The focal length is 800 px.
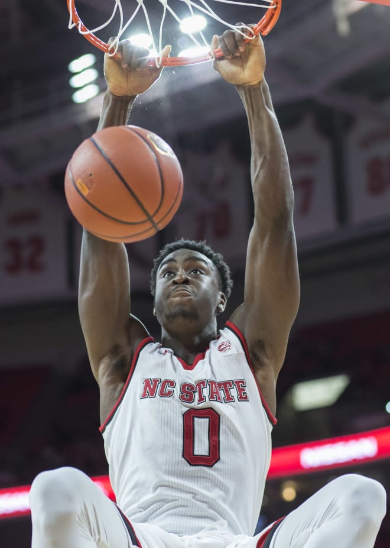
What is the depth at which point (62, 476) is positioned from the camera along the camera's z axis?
231 centimetres

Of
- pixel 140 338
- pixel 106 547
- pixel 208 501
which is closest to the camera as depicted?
pixel 106 547

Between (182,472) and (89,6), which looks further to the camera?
(89,6)

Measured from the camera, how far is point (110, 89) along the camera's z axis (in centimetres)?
369

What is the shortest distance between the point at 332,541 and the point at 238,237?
921 centimetres

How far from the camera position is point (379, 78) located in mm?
10594

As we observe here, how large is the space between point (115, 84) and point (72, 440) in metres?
8.04

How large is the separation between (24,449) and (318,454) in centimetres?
460

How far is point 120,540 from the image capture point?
8.11 feet

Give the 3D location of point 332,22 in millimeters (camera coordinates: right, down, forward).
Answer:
(1643, -3014, 9562)

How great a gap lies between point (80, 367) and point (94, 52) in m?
8.68

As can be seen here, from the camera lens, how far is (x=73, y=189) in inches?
120

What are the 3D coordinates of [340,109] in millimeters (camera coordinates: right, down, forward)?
(1959, -2214, 10758)

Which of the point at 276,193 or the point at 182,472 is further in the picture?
the point at 276,193

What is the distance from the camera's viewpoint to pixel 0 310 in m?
12.4

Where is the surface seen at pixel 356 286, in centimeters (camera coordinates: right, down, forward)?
(237, 18, 1174)

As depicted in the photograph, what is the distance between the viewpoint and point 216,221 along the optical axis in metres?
11.4

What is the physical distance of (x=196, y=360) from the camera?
333cm

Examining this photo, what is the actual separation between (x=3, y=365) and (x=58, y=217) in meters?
2.59

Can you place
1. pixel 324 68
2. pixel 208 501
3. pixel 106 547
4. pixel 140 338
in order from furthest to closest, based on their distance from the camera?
pixel 324 68
pixel 140 338
pixel 208 501
pixel 106 547

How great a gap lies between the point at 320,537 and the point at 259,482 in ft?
2.60

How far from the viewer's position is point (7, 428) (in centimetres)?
1177

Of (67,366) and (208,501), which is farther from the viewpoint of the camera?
(67,366)
